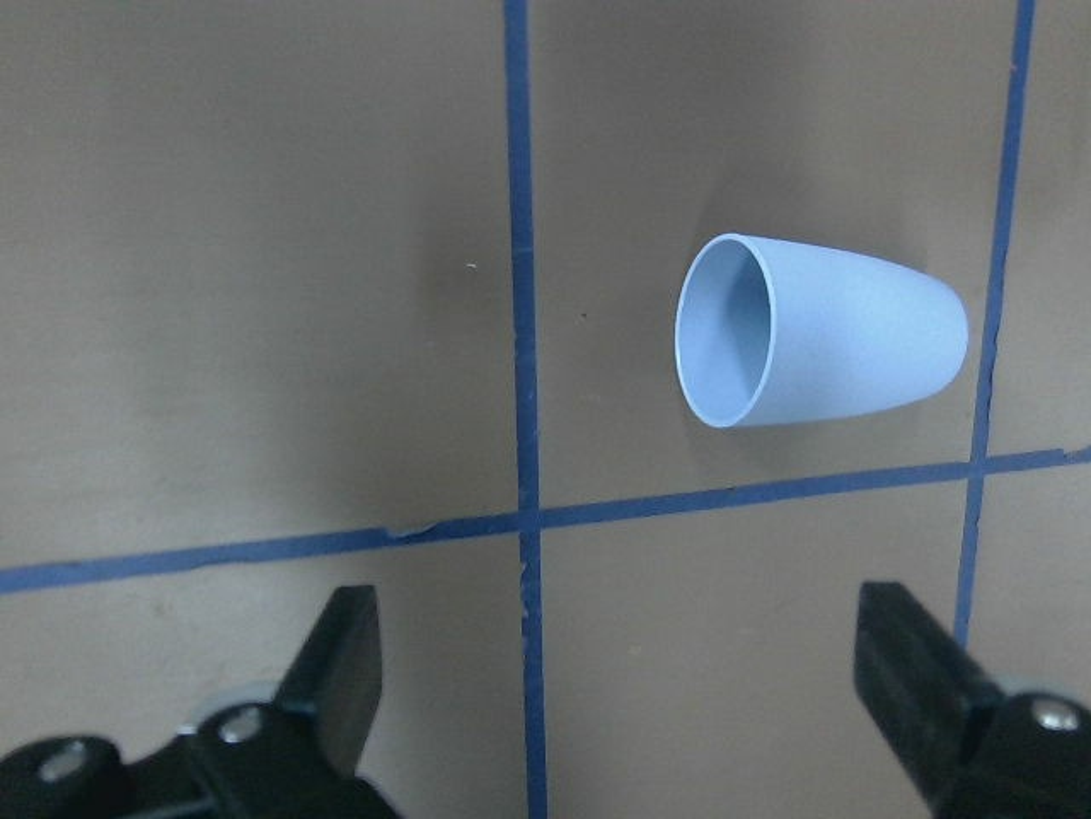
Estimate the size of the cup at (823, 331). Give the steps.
Actual span: about 12.7 cm
Edge pixels: (675, 331), (967, 331)
Apparent span = 967 - 675 = 292 px
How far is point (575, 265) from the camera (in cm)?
34.6
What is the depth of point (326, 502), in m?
0.343
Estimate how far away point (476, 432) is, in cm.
35.2
